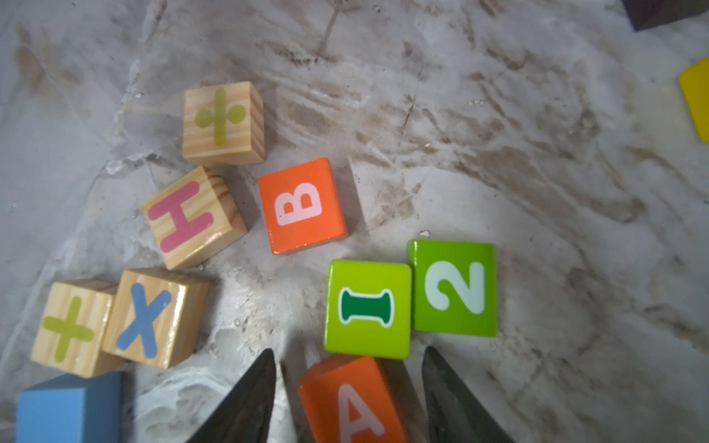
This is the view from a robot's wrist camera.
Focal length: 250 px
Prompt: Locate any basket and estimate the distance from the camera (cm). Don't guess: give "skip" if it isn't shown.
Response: skip

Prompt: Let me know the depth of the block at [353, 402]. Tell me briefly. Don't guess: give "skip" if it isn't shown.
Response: Along the camera's viewing axis, the block at [353, 402] is 8.5 cm out.

